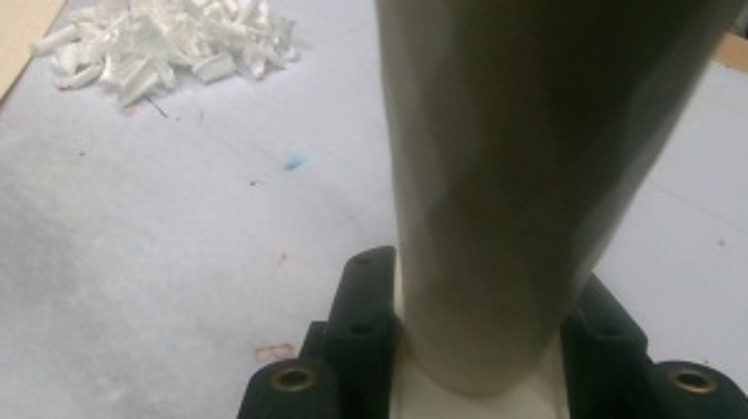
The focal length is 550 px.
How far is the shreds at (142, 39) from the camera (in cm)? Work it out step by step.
True size ≈ 12.2 cm
Endpoints: (53, 60), (271, 11)
Size in pixels = √((271 − 53)² + (60 − 11)²) = 223 px
Depth = focal length × true size ÷ size in pixels = 550 × 12.2 ÷ 223 = 30.1 cm
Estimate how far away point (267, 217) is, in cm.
24.4
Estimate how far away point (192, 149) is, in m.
0.268
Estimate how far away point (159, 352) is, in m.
0.198
